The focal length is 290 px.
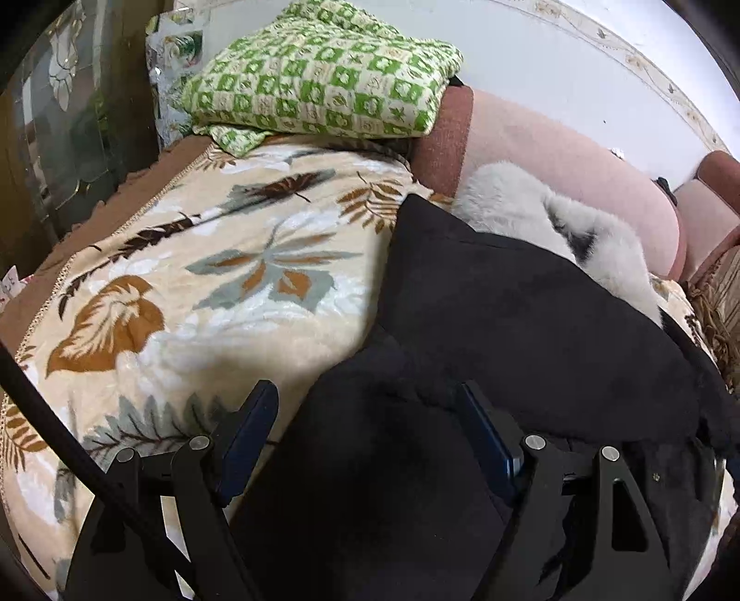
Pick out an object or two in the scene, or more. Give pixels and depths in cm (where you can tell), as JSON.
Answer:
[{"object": "pink backrest", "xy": [577, 156], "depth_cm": 39.6}, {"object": "leaf-patterned blanket", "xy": [194, 287], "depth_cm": 23.2}, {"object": "green checked quilt", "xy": [323, 78], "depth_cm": 33.2}, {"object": "black coat", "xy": [531, 315]}]

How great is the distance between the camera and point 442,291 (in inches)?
8.17

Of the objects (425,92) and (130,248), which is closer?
(130,248)

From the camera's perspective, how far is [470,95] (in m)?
0.431

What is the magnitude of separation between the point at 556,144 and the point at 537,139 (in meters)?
0.046

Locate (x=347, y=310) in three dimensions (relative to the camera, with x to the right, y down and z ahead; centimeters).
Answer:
(-1.8, 0.1, 23.5)

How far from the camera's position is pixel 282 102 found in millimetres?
368

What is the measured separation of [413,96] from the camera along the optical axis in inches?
12.76

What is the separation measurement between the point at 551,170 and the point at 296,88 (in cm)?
47.6

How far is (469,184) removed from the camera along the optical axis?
34.1cm

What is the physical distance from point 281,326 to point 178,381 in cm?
8.8

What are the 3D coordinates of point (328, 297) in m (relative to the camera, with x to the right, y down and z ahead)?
(-0.034, -0.009, 0.239)

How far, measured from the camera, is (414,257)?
0.235 metres

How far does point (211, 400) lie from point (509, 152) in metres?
0.561

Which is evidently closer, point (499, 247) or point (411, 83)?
point (499, 247)

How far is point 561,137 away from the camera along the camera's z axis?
0.401 meters

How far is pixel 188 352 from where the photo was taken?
7.07 inches
